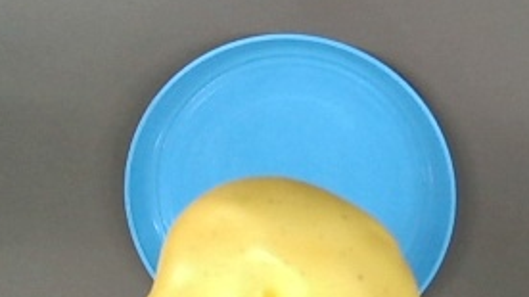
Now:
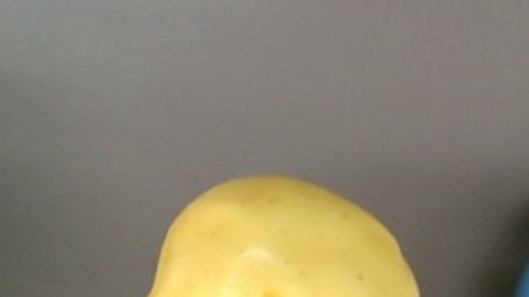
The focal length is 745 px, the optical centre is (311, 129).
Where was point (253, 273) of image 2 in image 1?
moved
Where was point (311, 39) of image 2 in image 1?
out of view
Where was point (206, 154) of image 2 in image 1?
out of view
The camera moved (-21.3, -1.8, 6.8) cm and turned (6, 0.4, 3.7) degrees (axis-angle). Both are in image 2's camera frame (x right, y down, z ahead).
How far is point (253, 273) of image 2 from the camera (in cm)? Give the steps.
Same point in image 1: it moved, so can't triangulate
Estimated depth ≈ 13.4 cm
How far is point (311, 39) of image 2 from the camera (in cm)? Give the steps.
Same point in image 1: out of view, so can't triangulate
Estimated depth ≈ 39.0 cm
